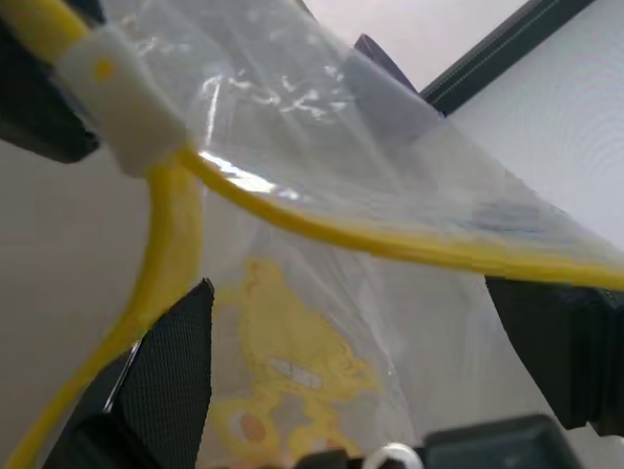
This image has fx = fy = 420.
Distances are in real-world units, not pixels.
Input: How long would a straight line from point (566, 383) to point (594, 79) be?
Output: 0.831 m.
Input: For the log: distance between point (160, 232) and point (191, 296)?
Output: 0.016 m.
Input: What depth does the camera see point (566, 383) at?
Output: 0.073 m.
